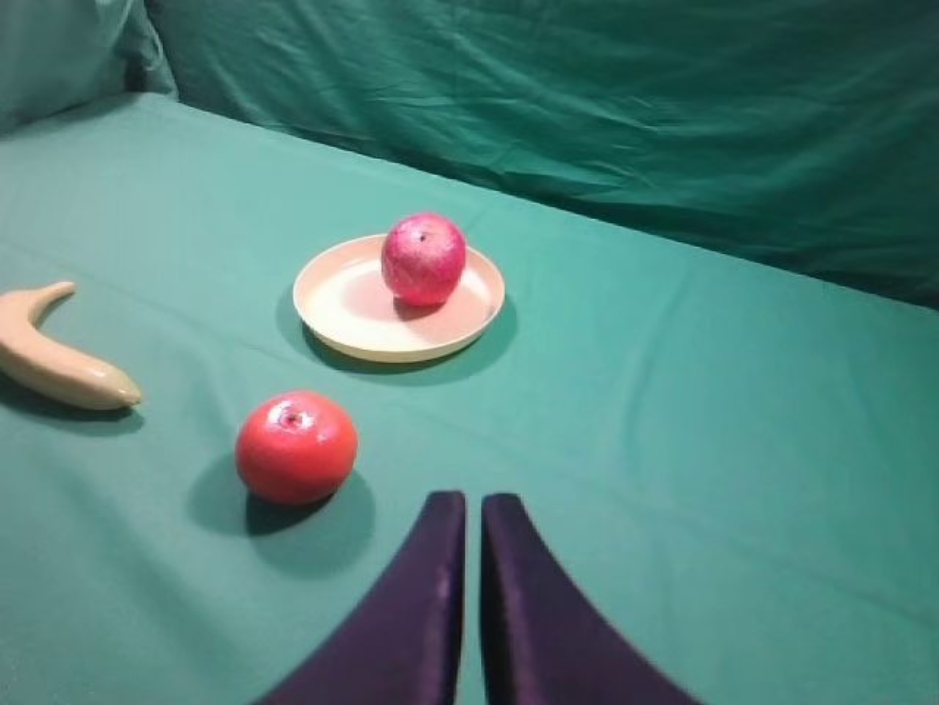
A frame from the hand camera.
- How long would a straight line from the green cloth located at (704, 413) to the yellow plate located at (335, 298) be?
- ~326 millimetres
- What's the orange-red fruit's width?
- ~74 millimetres
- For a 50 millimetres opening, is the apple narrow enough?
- no
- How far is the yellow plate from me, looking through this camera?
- ~663 millimetres
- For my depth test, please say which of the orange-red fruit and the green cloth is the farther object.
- the green cloth
